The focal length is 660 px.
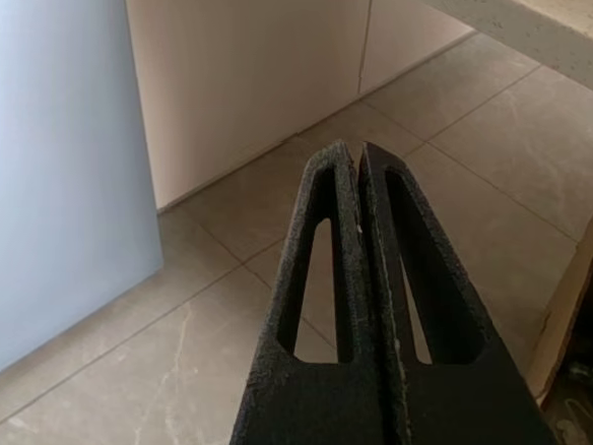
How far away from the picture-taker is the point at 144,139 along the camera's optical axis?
3.688 ft

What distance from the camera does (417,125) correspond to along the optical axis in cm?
178.5

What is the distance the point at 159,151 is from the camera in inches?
51.29

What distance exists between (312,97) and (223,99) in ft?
0.953

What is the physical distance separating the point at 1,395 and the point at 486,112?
138.4cm

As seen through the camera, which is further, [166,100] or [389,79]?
[389,79]

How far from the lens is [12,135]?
0.933 m

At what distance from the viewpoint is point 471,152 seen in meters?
1.721

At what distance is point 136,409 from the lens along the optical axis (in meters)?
1.217

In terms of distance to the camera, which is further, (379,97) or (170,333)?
(379,97)

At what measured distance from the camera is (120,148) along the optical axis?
1097 millimetres

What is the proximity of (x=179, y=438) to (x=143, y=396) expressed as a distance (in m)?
0.106

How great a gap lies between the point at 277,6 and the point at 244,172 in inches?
17.81

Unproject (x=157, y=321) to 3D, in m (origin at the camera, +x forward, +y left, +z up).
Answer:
(1.334, 0.275, -0.196)

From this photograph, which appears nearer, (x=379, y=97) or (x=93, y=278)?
(x=93, y=278)

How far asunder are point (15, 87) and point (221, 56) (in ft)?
1.517

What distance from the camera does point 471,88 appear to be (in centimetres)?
190.4

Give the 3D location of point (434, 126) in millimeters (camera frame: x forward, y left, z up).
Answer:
(1782, -377, 263)

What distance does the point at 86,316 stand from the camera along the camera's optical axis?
4.373ft

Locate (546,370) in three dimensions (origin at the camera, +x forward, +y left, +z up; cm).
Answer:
(87.8, -33.2, -19.4)

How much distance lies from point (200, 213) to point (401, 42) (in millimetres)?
690
